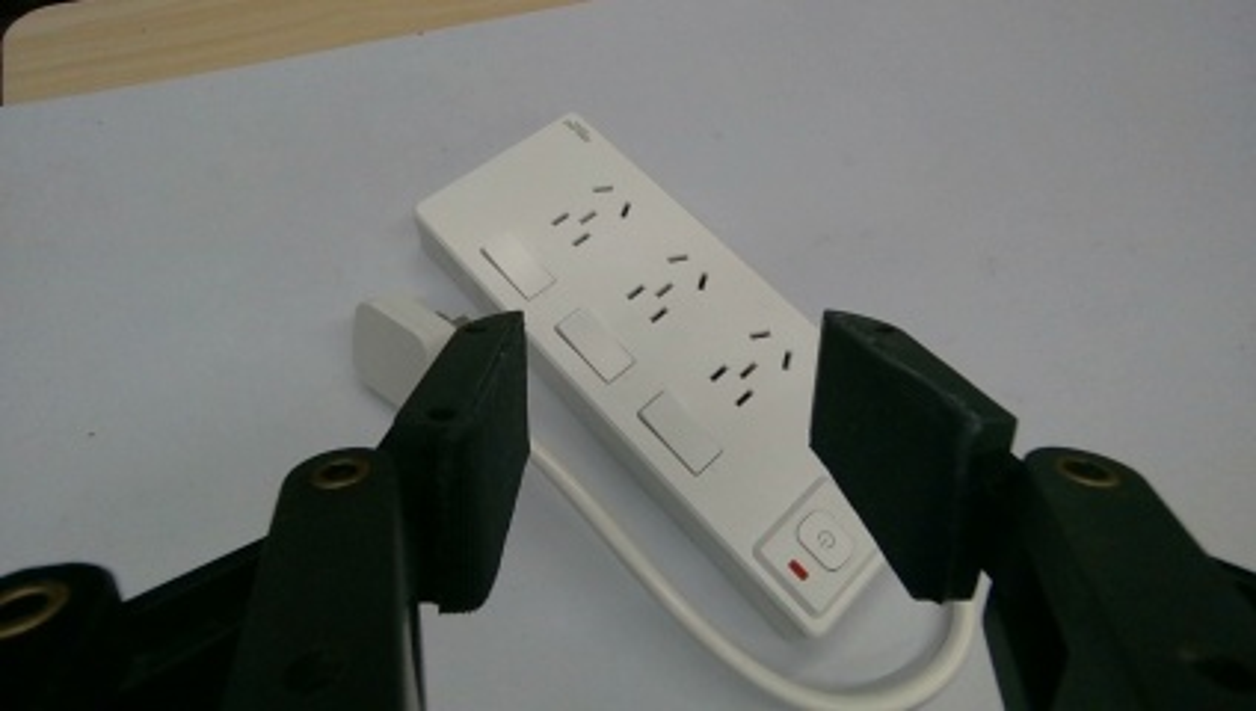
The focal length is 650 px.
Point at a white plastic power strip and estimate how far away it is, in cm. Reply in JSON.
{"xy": [673, 345], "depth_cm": 23.7}
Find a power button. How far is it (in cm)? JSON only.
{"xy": [824, 540], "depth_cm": 20.8}
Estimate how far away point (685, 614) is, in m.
0.20
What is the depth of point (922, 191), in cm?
31.0
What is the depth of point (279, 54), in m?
0.33
